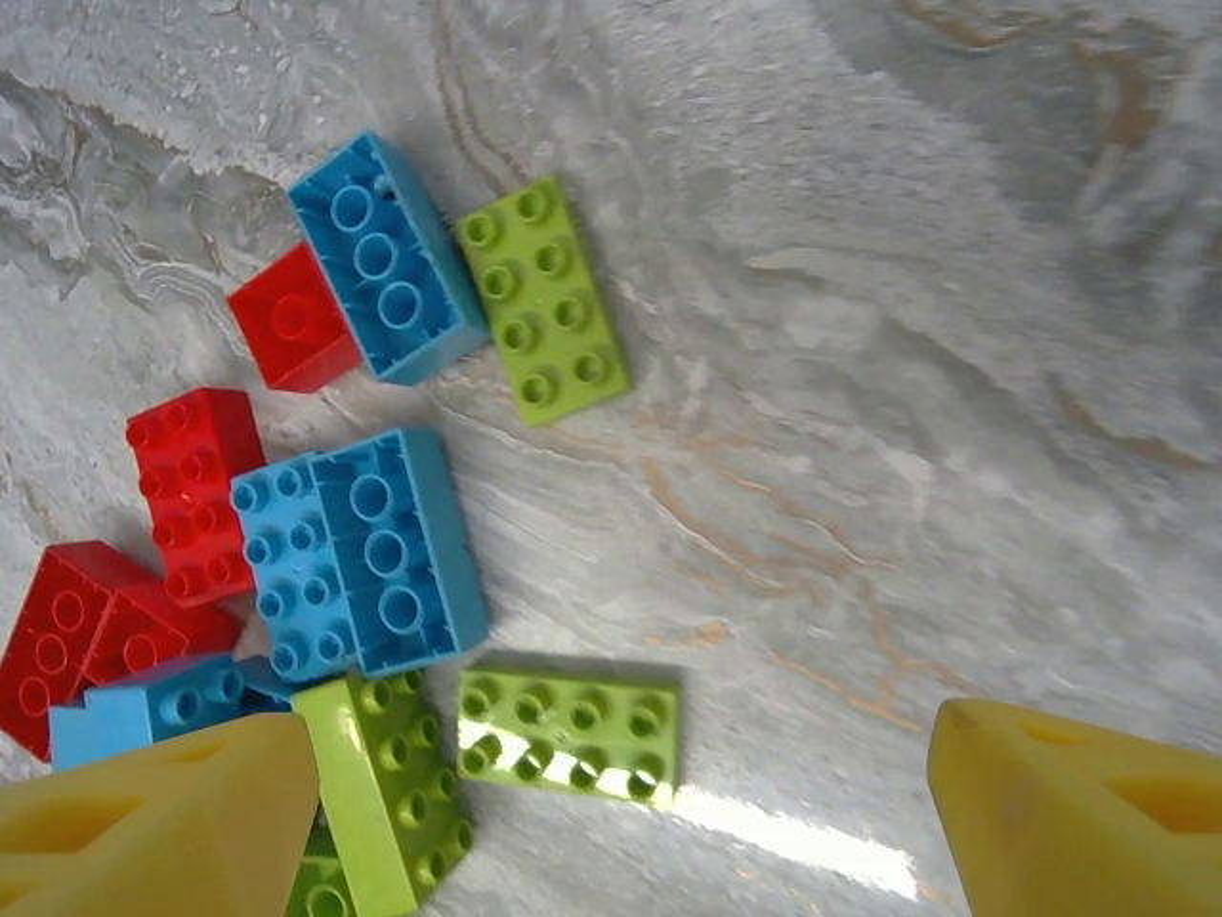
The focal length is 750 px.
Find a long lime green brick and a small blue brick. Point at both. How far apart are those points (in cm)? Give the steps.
Long lime green brick: at (558, 342), depth ~ 20.5 cm
Small blue brick: at (371, 220), depth ~ 20.6 cm
Gap in the image plane ~ 6.2 cm
Depth gap = 20.6 - 20.5 = 0.1 cm
Total distance = sqrt(gap in the image plane**2 + depth gap**2) = sqrt(6.2**2 + 0.1**2) = 6.2 cm
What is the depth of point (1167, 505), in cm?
17.5
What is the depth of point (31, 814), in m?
0.069
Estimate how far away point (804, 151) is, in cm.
19.7
